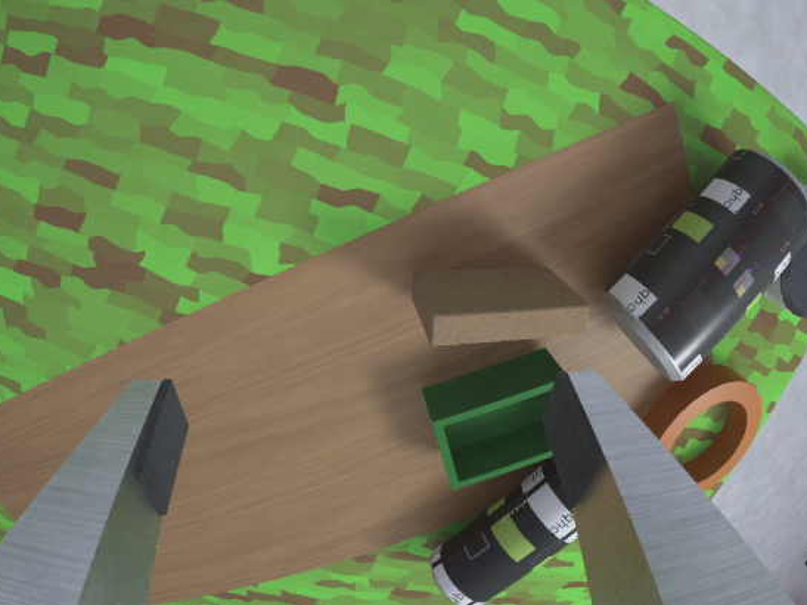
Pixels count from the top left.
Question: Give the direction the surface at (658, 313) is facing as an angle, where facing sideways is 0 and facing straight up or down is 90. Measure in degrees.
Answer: 43

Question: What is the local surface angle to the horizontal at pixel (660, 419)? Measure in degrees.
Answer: 90

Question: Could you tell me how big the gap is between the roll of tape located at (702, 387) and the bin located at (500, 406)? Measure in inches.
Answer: 3

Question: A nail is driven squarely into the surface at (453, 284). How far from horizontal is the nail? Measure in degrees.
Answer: 0

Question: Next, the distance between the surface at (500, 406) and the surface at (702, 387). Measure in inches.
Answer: 6

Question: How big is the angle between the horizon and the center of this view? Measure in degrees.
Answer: 65

